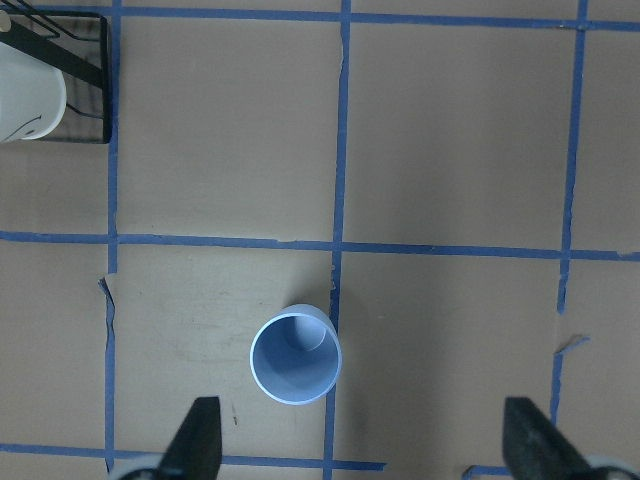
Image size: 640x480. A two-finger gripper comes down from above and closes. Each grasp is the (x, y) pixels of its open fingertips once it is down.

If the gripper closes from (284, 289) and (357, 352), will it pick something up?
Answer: No

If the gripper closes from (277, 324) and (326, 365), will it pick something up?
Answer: No

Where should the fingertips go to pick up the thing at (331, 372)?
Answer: [[249, 340], [345, 364]]

